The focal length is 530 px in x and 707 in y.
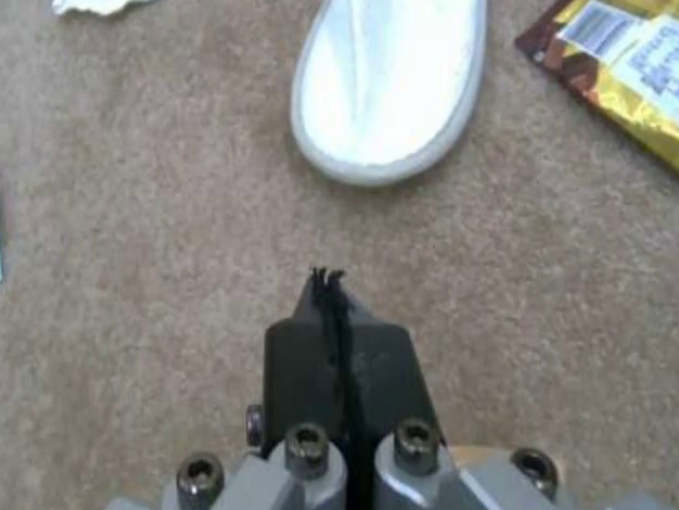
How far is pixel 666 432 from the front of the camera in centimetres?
24.0

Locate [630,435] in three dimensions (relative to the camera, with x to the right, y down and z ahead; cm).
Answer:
(12.7, 6.0, 24.2)

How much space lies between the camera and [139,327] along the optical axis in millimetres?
300

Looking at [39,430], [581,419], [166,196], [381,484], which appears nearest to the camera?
[381,484]

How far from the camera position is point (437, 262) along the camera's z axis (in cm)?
28.9

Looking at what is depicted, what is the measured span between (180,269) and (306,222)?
0.079 metres

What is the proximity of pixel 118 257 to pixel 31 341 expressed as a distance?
6.6 cm

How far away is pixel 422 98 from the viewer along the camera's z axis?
0.301 meters

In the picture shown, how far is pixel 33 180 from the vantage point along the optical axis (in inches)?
14.23

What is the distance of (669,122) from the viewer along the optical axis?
28.4cm

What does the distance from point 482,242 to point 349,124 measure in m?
0.087

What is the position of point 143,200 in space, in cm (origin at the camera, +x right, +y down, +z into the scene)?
(-13.0, -2.7, 33.8)

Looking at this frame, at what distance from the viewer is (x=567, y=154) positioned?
30.3cm

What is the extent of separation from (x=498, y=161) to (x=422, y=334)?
0.295ft

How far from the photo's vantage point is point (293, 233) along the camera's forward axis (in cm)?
31.0

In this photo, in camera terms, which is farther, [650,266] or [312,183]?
[312,183]

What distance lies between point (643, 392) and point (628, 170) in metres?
0.092

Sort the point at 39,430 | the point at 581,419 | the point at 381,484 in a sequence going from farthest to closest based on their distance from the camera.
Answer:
1. the point at 39,430
2. the point at 581,419
3. the point at 381,484

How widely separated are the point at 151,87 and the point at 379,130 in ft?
0.599

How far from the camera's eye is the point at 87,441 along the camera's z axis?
0.906 feet

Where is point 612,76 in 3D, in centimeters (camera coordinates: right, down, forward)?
(14.3, -7.0, 30.3)

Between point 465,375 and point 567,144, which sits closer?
point 465,375
